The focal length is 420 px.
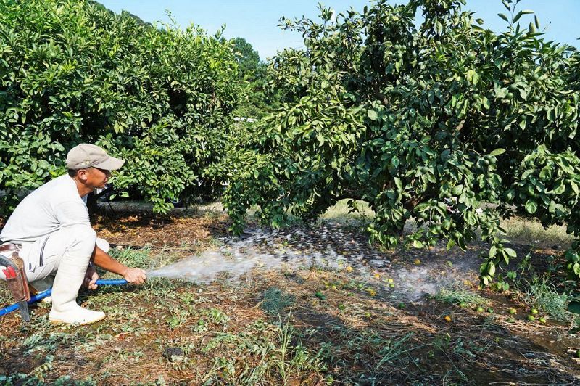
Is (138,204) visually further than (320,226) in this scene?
Yes

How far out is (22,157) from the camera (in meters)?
5.70

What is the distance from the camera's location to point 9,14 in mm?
5816

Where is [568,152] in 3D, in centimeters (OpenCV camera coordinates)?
(220, -32, 334)

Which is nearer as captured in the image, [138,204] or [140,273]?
[140,273]

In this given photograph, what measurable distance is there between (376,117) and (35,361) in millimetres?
3176

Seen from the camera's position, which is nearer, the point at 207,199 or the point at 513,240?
the point at 513,240

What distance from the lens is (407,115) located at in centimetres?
371

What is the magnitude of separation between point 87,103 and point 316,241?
4029 mm

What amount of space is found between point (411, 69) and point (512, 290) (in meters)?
2.77

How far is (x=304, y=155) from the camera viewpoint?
5.34 meters

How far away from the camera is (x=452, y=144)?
3643mm

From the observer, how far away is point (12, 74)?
543cm

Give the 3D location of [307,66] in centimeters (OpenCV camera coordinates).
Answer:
(22, -161, 538)

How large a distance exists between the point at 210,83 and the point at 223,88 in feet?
1.01

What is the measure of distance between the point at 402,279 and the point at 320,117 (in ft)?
8.08

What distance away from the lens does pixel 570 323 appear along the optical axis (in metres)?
3.86

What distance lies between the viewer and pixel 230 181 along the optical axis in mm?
6590

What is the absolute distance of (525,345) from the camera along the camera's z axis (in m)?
3.34

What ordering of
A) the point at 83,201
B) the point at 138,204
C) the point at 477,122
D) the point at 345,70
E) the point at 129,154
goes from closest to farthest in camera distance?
the point at 83,201 < the point at 477,122 < the point at 345,70 < the point at 129,154 < the point at 138,204

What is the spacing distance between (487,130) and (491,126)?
165mm

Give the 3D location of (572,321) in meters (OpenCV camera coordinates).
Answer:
(2.58, 1.18, 3.87)

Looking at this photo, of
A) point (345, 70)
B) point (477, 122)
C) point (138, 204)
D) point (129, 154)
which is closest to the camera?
point (477, 122)
